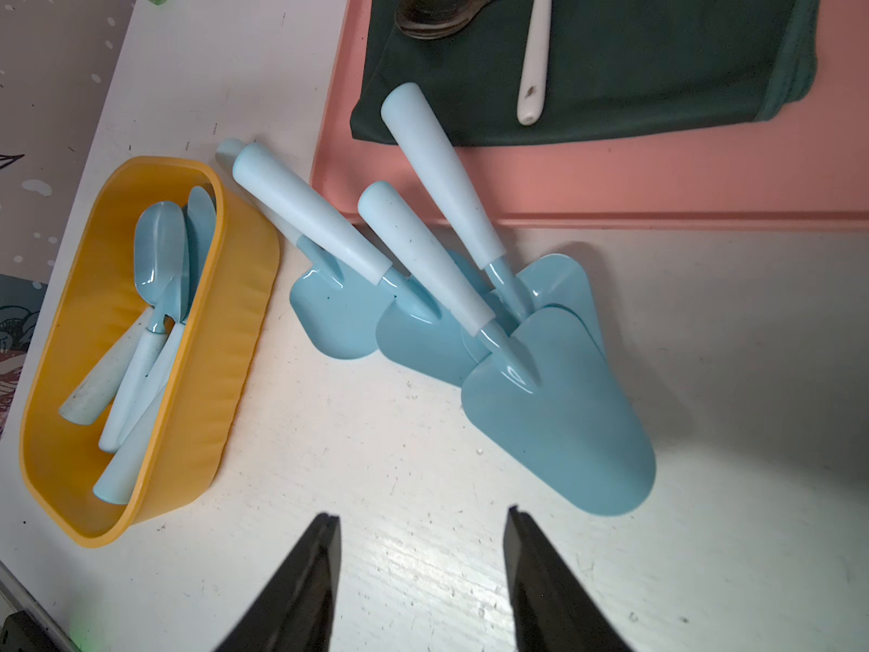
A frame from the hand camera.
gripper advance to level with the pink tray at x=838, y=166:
113 mm
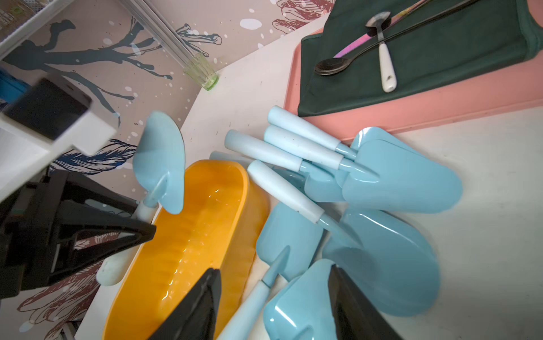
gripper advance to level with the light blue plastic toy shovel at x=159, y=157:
111 mm
